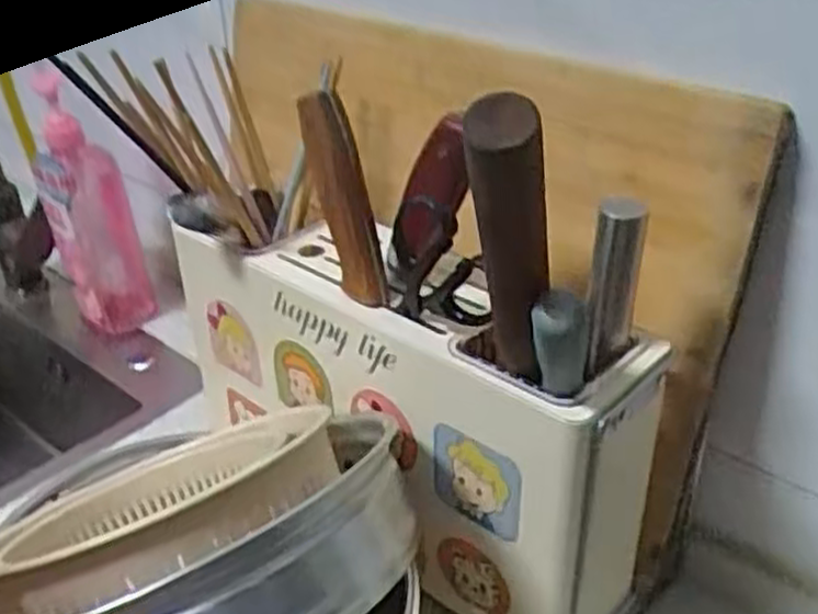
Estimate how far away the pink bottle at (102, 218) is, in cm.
88.8
